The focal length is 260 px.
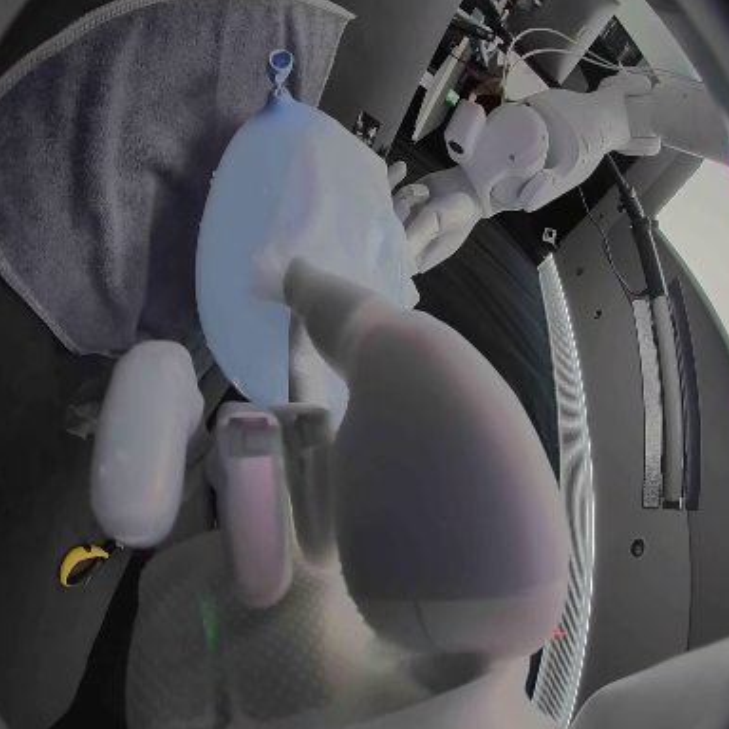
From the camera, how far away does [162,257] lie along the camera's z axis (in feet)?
0.472

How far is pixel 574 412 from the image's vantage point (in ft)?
4.208

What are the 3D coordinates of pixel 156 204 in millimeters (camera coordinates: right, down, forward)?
(-128, -83, 116)

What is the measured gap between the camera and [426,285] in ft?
4.076

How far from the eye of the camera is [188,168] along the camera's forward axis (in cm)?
12.7

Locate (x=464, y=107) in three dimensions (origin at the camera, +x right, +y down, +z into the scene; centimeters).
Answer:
(11.3, -22.9, 22.2)

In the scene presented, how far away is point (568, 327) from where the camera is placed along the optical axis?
1580 mm

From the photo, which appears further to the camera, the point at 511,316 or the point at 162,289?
the point at 511,316

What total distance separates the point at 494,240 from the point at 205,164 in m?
2.115

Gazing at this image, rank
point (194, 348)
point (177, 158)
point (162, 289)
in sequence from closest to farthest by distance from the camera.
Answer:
1. point (177, 158)
2. point (162, 289)
3. point (194, 348)

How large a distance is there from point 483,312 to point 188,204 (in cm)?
147.1

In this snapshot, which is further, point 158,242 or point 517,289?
point 517,289

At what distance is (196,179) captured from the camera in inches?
5.48

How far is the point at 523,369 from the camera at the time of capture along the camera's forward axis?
4.470 feet

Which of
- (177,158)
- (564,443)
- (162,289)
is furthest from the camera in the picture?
(564,443)

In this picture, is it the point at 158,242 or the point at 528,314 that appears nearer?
the point at 158,242

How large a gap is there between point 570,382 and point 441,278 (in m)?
1.055

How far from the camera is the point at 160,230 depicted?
0.130m

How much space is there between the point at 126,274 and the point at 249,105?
130mm

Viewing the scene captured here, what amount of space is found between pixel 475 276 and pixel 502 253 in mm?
552

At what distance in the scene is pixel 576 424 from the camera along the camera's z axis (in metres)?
1.241

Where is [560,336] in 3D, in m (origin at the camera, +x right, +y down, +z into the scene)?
(1.461, -0.179, 1.597)
